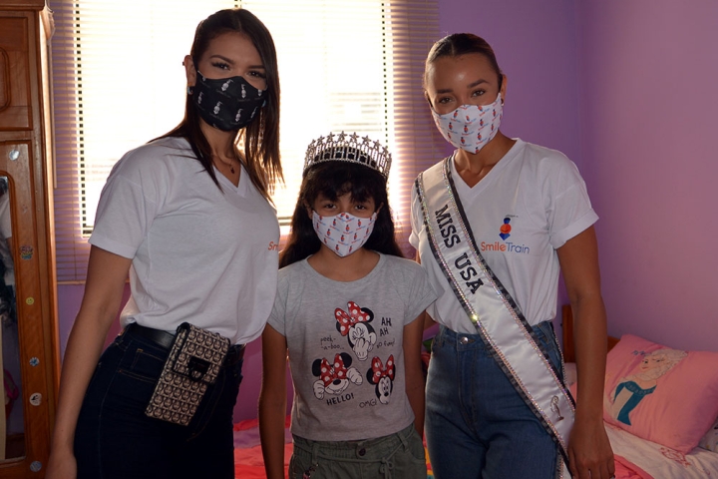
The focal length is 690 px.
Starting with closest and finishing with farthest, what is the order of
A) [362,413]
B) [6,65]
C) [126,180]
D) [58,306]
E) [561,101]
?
[126,180], [362,413], [6,65], [58,306], [561,101]

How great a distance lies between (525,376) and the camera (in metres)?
1.61

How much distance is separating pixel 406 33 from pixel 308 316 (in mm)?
2463

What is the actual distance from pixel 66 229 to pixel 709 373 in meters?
2.90

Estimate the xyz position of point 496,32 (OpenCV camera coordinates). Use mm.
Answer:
(768, -1159, 3859)

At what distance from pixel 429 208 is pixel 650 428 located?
1525mm

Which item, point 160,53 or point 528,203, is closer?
point 528,203

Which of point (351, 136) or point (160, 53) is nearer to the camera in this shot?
point (351, 136)

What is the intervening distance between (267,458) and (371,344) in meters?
0.39

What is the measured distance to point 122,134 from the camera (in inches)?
135

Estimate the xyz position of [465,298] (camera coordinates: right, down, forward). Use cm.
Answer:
(26, 14, 167)

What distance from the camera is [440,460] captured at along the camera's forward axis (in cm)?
167

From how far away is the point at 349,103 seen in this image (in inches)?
148

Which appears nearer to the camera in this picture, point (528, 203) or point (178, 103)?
point (528, 203)

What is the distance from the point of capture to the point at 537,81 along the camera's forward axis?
12.8ft

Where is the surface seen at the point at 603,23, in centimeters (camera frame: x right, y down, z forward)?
(131, -116, 369)

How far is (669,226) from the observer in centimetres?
317

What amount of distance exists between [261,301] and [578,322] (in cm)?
73

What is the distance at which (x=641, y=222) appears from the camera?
3.37m

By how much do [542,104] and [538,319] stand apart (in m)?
2.56

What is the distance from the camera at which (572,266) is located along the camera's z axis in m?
1.58

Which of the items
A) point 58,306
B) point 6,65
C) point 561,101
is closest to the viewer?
point 6,65

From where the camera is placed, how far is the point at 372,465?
163 centimetres
